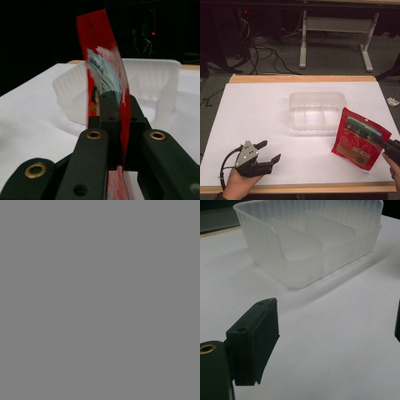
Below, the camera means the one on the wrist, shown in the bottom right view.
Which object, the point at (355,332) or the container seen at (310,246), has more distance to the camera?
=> The container seen at (310,246)
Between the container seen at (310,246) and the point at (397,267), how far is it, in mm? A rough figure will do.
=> 169 mm
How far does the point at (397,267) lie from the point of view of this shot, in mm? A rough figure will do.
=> 314 mm
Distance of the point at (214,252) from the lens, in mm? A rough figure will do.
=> 365 mm
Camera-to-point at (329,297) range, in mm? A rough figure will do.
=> 258 mm
